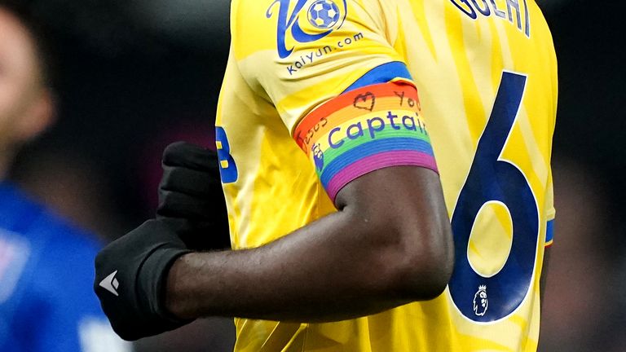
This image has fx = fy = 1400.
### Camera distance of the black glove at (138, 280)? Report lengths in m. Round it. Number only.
1.3

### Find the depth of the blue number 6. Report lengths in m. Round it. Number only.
1.4

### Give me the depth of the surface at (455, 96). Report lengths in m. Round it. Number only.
1.3

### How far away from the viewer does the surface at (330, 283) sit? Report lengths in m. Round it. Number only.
1.2

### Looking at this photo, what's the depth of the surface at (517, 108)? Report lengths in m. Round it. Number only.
1.4

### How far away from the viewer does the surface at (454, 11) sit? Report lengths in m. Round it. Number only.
1.3

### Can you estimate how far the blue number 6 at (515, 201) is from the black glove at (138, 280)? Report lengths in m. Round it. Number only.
0.4

